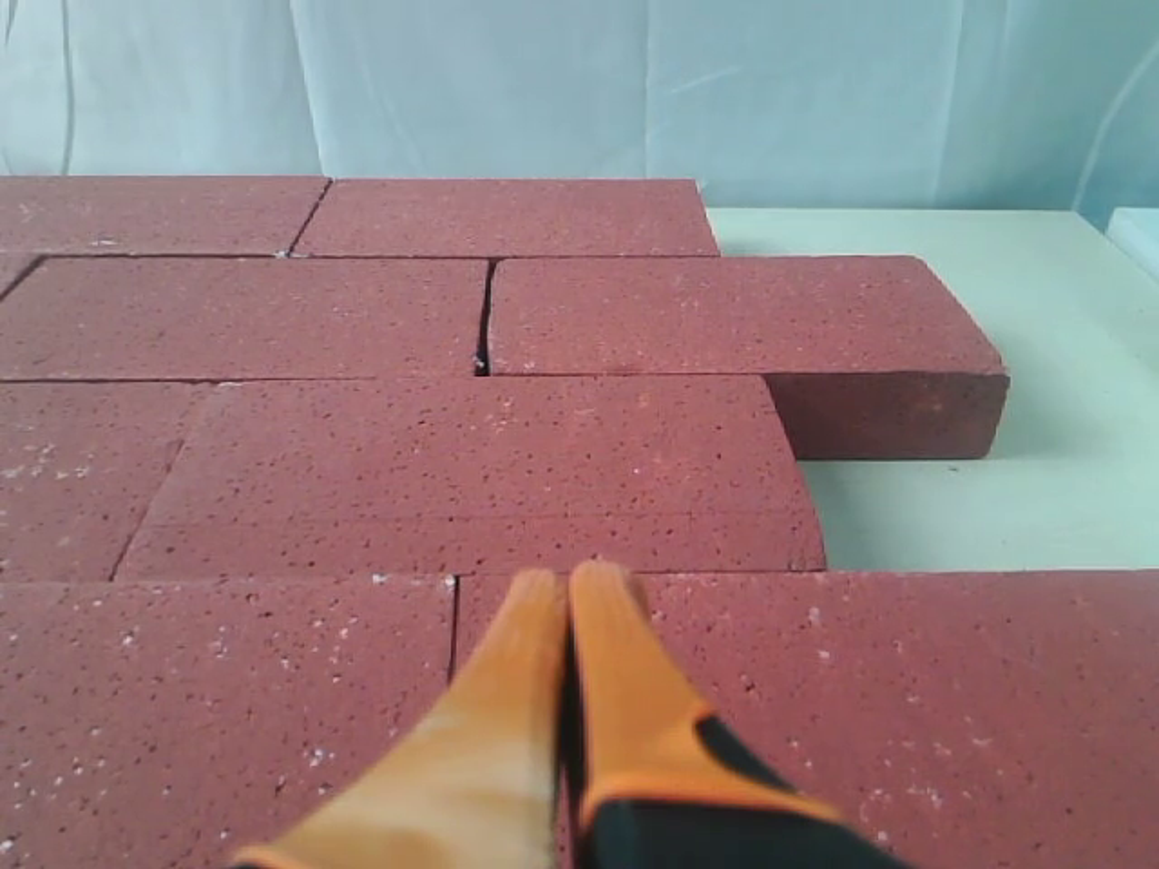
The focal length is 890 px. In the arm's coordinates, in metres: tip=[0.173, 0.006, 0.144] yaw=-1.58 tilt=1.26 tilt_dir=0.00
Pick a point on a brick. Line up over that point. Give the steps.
Brick: pixel (879, 370)
Spot straight below the gripper: below the picture
Offset right in the picture: about 0.134 m
Offset up in the picture: about 0.241 m
Picture right, in the arm's axes = (cos(yaw), sin(yaw)) = (cos(-1.58), sin(-1.58)) = (-0.009, -1.000)
Picture up, in the arm's axes = (-sin(yaw), cos(yaw)) = (1.000, -0.009)
Move = offset right * picture right + offset up * picture up = 0.134 * (-0.009, -1.000) + 0.241 * (1.000, -0.009) = (0.240, -0.136) m
Goal = tip + move = (0.173, 0.006) + (0.240, -0.136) = (0.413, -0.130) m
Distance to move = sqrt(0.240^2 + (-0.136)^2) = 0.276 m
Lined up to begin with (within 0.02 m)? 0.276 >= 0.02, so no
